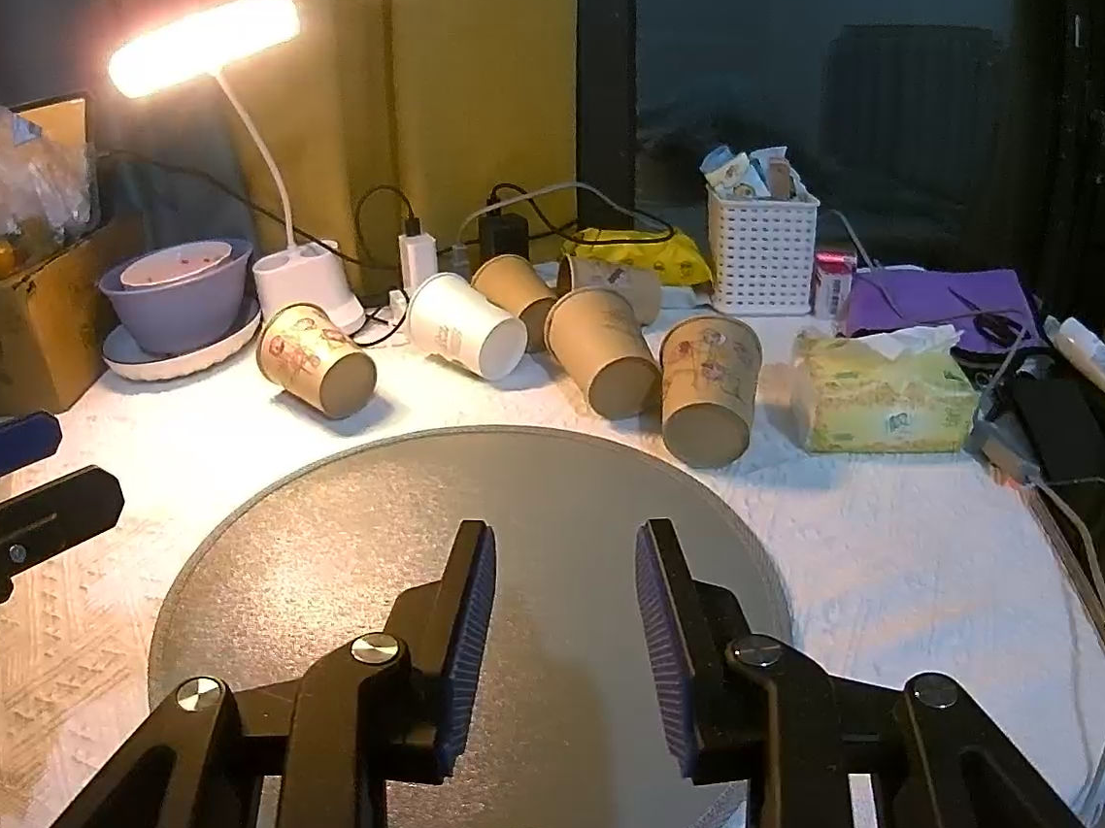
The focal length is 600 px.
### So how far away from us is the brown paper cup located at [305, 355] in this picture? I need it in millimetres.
402 mm

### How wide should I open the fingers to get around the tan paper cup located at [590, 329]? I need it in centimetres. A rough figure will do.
6 cm

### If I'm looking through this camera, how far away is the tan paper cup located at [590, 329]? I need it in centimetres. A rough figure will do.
41 cm

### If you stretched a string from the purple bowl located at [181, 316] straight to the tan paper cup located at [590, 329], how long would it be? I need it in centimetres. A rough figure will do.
37 cm

